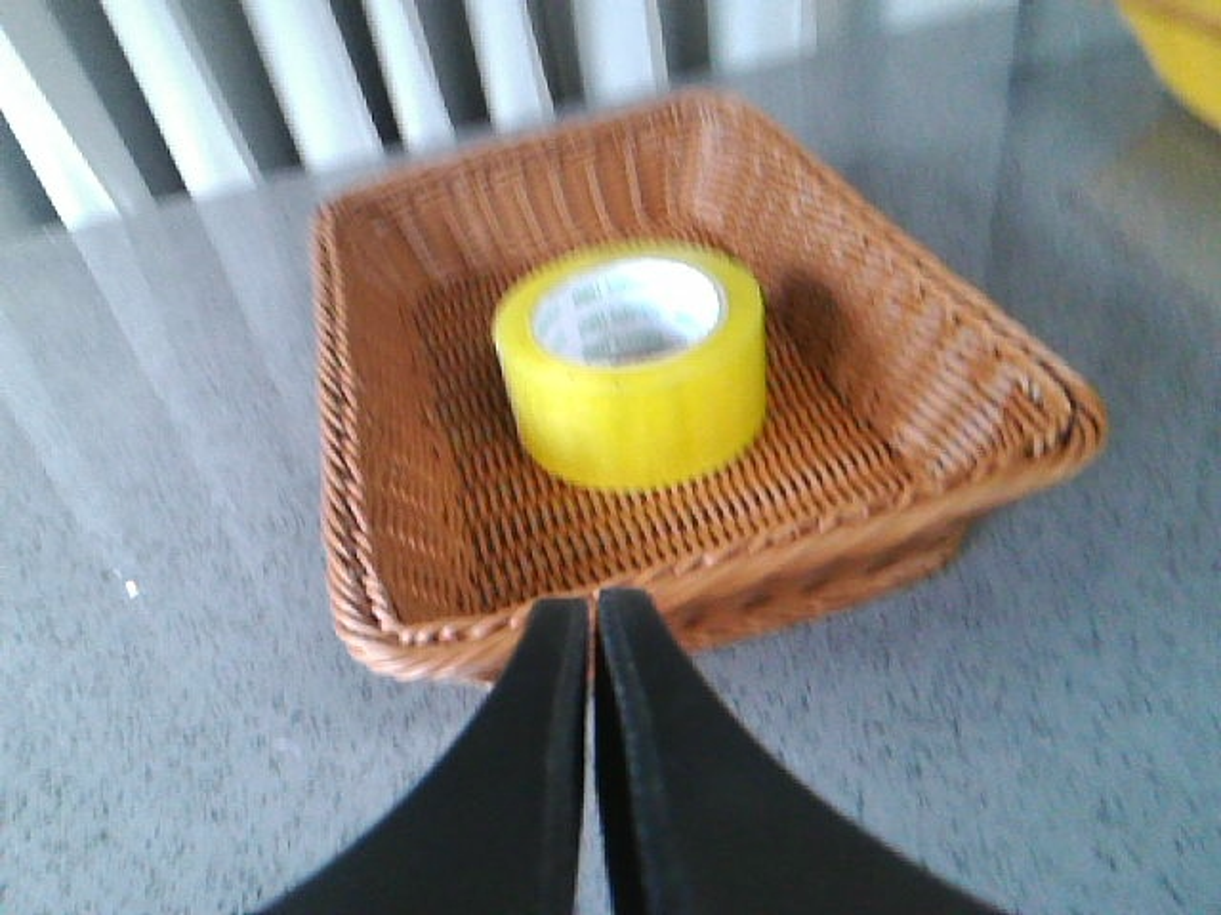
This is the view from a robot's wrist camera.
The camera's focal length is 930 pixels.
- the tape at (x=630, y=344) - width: 10.4 cm.
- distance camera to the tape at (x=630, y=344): 43.9 cm.
